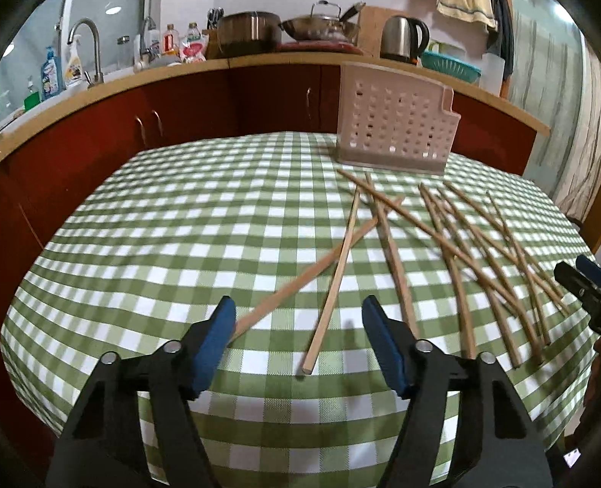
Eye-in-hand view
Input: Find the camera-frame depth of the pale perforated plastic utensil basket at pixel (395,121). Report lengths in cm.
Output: 26.2 centimeters
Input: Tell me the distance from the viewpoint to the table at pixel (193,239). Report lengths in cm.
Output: 19.0 centimeters
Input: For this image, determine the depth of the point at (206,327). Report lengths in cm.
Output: 8.6 centimeters
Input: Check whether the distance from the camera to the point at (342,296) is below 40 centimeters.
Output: yes
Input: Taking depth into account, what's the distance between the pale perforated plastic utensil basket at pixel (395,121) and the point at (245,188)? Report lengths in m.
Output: 0.212 meters
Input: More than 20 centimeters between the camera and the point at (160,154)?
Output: yes
